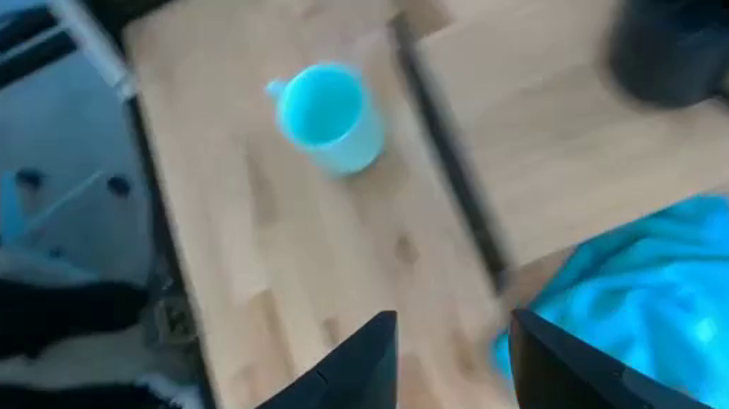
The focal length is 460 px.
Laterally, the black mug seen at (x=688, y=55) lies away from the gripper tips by 14.2 centimeters right.
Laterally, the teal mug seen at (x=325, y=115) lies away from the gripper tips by 10.5 centimeters left.
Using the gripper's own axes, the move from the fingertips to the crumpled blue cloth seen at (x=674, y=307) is 21.6 centimeters right, 13.0 centimeters down and 26.0 centimeters forward.
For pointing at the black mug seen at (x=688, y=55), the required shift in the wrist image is up.
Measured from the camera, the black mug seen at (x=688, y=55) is 25.3 centimeters away.
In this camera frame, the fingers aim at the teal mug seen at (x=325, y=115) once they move up.
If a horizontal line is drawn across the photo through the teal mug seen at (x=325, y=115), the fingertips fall below it.
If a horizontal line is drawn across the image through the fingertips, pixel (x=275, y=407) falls below it.
